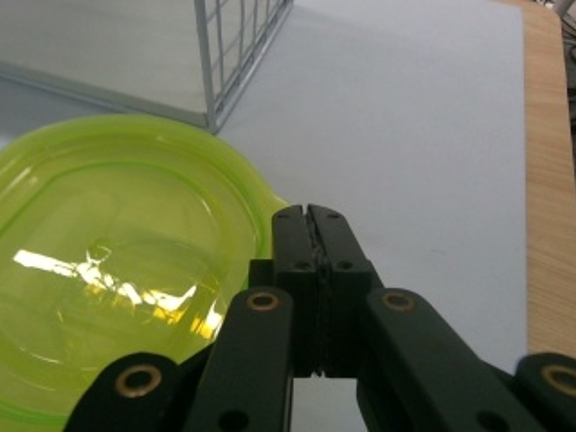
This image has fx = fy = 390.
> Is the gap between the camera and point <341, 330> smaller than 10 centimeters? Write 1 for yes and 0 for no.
1
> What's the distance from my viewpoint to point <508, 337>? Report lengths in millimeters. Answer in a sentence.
The camera is separated from point <508, 337> by 173 millimeters.
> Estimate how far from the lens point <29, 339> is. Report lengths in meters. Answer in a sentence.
Along the camera's viewing axis, point <29, 339> is 0.146 meters out.
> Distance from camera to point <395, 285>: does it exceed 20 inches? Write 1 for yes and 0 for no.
0
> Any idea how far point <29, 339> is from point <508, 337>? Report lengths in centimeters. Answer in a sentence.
The Euclidean distance from point <29, 339> to point <508, 337> measures 19.7 centimeters.
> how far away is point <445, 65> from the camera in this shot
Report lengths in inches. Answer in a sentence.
Point <445, 65> appears at a camera distance of 10.8 inches.
